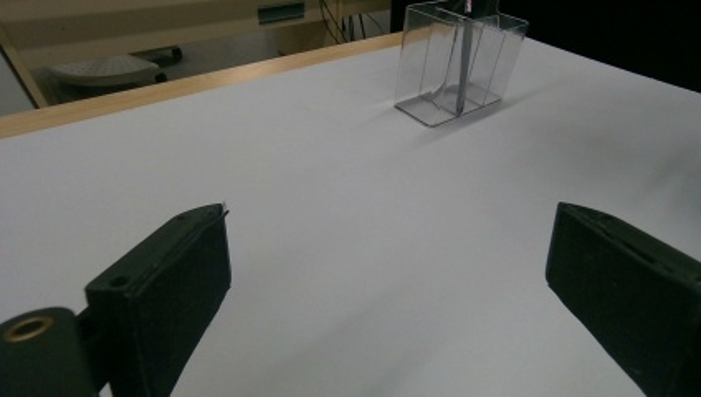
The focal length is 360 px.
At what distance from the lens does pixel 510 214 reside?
274mm

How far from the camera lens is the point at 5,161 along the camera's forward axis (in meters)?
0.293

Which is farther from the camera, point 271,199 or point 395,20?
point 395,20

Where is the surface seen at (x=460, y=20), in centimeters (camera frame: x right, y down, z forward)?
(9.4, -15.2, 30.6)

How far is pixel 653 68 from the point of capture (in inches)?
31.27

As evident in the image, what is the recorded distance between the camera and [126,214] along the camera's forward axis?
0.256 metres

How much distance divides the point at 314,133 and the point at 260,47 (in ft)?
6.696

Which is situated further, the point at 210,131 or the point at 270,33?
the point at 270,33

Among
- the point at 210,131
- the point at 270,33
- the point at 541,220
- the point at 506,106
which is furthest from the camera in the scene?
the point at 270,33

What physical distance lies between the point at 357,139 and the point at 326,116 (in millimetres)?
52

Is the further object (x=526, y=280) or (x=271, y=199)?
(x=271, y=199)

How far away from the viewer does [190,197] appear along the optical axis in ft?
0.894

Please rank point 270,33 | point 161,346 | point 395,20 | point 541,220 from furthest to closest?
point 270,33
point 395,20
point 541,220
point 161,346

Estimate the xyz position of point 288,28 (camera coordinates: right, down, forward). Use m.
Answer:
(-0.336, -0.909, 1.921)

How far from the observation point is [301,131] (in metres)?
0.349

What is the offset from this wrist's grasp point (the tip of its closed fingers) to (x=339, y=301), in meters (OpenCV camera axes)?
(-0.016, 0.053, 0.097)

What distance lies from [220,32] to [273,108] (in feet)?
4.023

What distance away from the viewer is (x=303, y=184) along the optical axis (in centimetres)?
28.9

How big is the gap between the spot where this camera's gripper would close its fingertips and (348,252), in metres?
0.129

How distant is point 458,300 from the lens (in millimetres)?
214

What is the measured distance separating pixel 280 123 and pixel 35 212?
205 millimetres

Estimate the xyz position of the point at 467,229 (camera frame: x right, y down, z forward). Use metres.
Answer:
(0.084, 0.022, 0.259)

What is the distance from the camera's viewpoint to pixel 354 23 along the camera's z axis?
1792mm

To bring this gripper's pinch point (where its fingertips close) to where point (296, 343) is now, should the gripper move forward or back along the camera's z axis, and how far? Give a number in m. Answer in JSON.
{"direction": "forward", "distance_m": 0.077}

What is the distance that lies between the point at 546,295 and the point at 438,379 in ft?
0.300

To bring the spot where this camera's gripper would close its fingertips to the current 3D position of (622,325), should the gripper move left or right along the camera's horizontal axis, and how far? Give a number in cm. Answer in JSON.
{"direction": "right", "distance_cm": 4.5}
